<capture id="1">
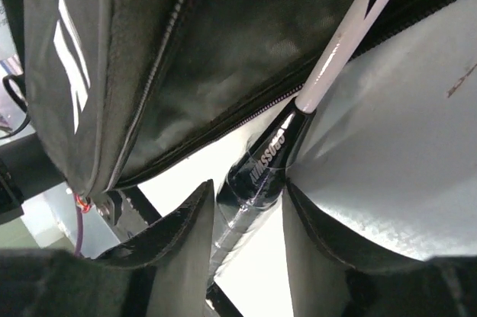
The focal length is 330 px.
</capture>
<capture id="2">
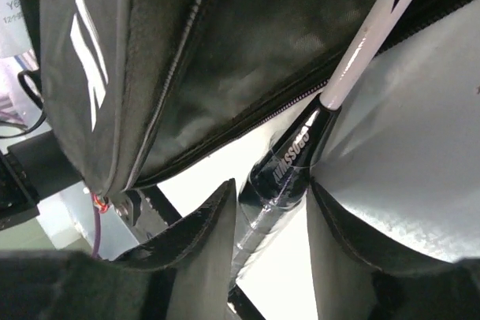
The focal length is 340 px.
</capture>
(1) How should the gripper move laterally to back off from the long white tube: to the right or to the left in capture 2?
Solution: Left
